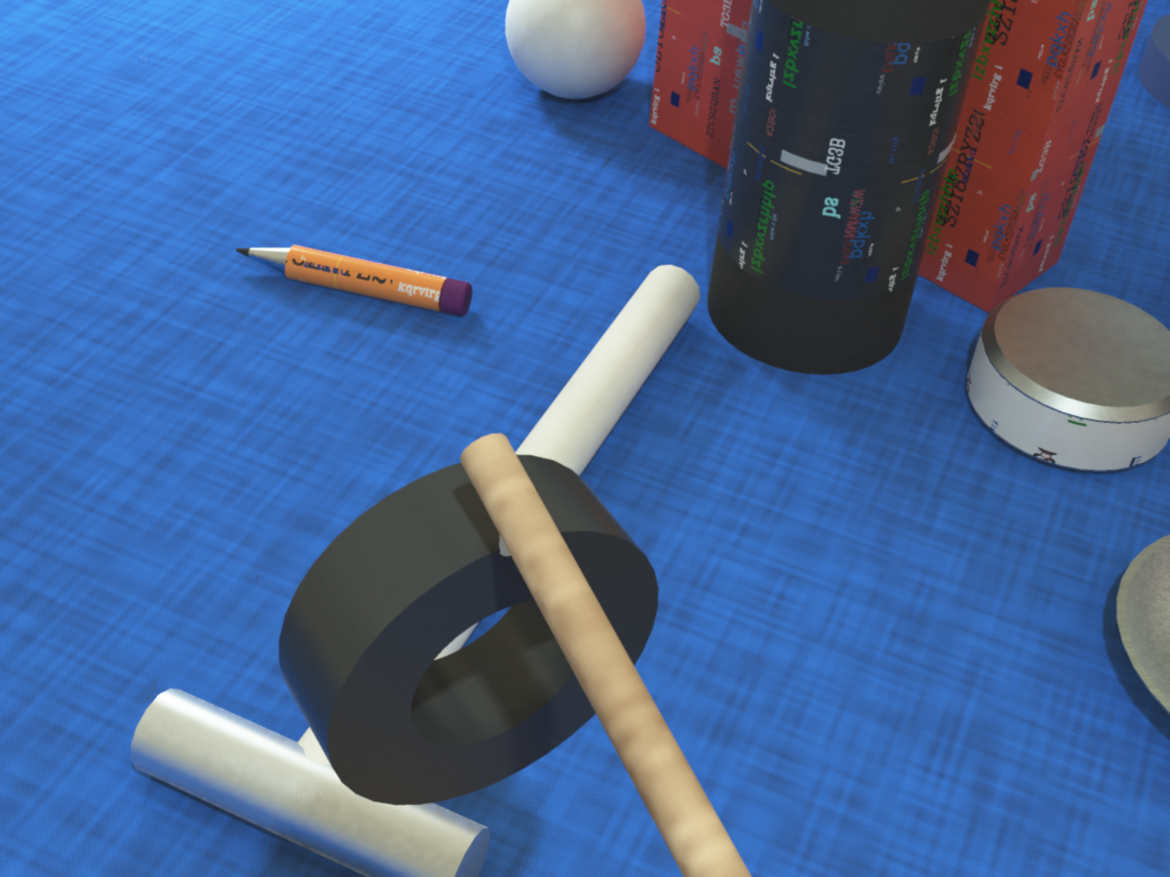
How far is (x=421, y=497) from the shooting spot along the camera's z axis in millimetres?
226

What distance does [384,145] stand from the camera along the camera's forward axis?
747mm

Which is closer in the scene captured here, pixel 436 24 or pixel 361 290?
pixel 361 290

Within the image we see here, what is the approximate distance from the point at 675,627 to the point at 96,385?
257 mm

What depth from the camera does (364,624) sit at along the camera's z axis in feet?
0.71

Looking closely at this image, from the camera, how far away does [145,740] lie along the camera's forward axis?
453 mm

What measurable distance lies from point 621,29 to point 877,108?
0.767 ft

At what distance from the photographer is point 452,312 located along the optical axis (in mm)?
644

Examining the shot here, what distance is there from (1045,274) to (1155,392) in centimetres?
13.0

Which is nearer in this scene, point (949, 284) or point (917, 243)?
point (917, 243)

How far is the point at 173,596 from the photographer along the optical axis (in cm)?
52.3

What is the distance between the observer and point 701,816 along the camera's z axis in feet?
0.61

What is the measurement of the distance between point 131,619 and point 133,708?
39 mm

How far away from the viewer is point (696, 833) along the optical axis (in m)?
0.18

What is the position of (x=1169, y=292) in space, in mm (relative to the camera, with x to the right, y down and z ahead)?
(273, -68, 697)

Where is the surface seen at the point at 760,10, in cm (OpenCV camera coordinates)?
(6.5, -16.0, 55.8)

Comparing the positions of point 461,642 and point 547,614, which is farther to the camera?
point 461,642
